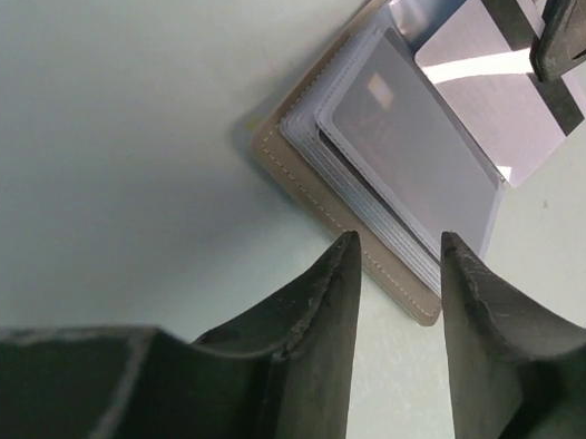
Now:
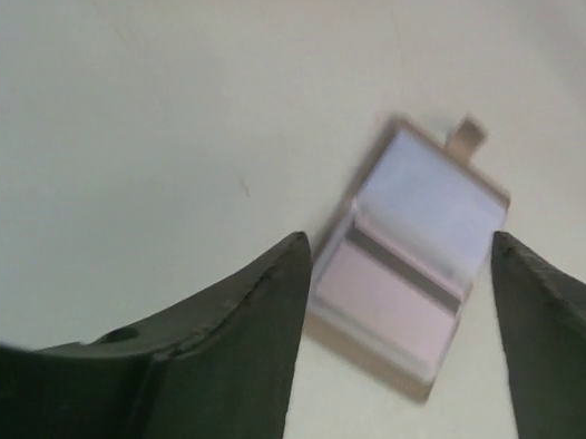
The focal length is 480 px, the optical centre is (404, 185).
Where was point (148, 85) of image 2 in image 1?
out of view
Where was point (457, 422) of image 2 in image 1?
hidden
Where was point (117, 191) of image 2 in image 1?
out of view
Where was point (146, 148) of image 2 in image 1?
out of view
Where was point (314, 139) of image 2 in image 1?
out of view
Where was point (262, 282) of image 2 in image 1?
on the gripper
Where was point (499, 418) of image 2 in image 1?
hidden
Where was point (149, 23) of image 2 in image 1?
out of view
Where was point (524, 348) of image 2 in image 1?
on the gripper
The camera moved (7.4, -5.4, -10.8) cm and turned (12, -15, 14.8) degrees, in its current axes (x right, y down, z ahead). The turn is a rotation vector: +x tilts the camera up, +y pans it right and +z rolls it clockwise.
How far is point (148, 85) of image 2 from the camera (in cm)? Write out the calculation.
In image 1: out of view, so can't triangulate
Estimated depth ≈ 27.9 cm
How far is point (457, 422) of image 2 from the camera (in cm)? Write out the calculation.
In image 1: hidden, so can't triangulate
Estimated depth ≈ 29.2 cm
